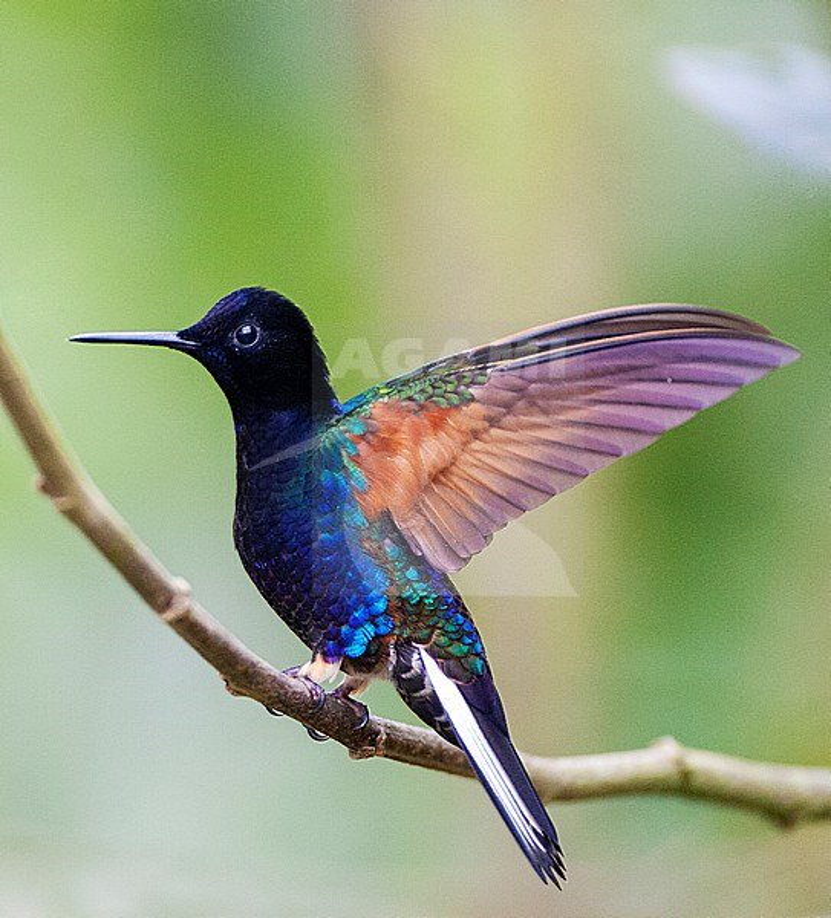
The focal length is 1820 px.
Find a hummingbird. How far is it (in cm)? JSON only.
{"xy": [439, 484], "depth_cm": 26.6}
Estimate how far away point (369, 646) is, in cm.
27.3
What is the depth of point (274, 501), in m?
0.267
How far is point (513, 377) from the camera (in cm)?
26.5
